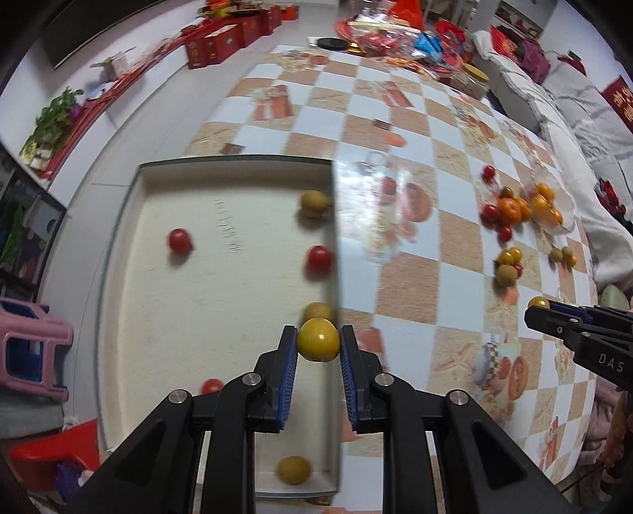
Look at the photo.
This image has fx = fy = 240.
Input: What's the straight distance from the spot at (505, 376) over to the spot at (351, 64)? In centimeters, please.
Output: 57.0 cm
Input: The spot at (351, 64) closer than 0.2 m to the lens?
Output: No
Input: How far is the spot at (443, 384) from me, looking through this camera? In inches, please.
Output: 7.5 in
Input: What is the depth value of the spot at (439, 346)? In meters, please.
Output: 0.203 m
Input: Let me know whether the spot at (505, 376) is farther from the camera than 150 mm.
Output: Yes
